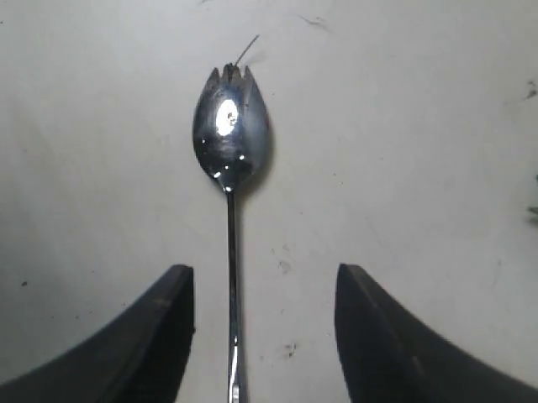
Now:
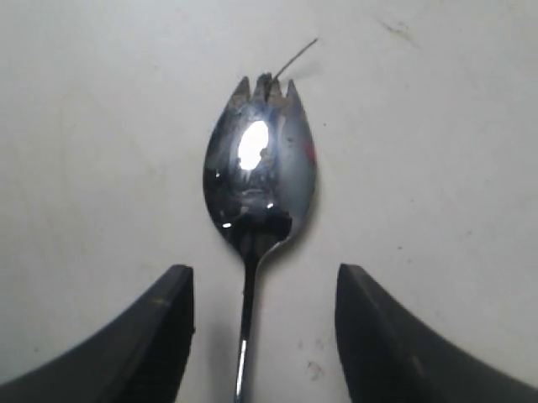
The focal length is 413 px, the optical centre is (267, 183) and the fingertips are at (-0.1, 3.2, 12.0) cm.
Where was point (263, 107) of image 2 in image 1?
[227, 85]
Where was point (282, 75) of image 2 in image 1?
[239, 62]
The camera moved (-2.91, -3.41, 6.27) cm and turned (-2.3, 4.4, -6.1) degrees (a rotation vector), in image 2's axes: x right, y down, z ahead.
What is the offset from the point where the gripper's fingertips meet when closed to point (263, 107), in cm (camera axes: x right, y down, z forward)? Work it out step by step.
Match in image 1: (227, 85)
Lens distortion: small
With the camera's turn undone = (227, 85) rotated by (2.3, -4.4, 6.1) degrees = (206, 61)
Shift in x = 206 - 263 = -57 px
Pixels from centre = 206 - 267 = -61 px
Depth = (focal length × move right - pixels from centre × move ahead) / shift = (413 × (-2.91) - (-61) × 6.27) / (-57) = (-1201.83 - (-382.47)) / (-57) = -819.36 / (-57) = 14.4 cm
Right of the camera = (x - centre x) × depth / focal length = (263 - 267) × 14.4 / 413 = -0.1 cm
Down from the camera = (y - centre y) × depth / focal length = (107 - 183) × 14.4 / 413 = -2.6 cm
Offset = (right, down, depth) - fingertips = (-0.1, -2.6, 14.4) - (-0.1, 3.2, 12.0) = (0.0, -5.8, 2.4) cm
Between the fingers? no
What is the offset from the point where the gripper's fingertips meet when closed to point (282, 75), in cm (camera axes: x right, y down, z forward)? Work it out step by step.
Match in image 1: (239, 62)
Lens distortion: small
With the camera's turn undone = (239, 62) rotated by (2.3, -4.4, 6.1) degrees = (221, 39)
Shift in x = 221 - 282 = -61 px
Pixels from centre = 221 - 267 = -46 px
Depth = (focal length × move right - pixels from centre × move ahead) / shift = (413 × (-2.91) - (-46) × 6.27) / (-61) = (-1201.83 - (-288.42)) / (-61) = -913.41 / (-61) = 15.0 cm
Right of the camera = (x - centre x) × depth / focal length = (282 - 267) × 15.0 / 413 = 0.5 cm
Down from the camera = (y - centre y) × depth / focal length = (75 - 183) × 15.0 / 413 = -3.9 cm
Offset = (right, down, depth) - fingertips = (0.5, -3.9, 15.0) - (-0.1, 3.2, 12.0) = (0.6, -7.1, 3.0) cm
Between the fingers? no
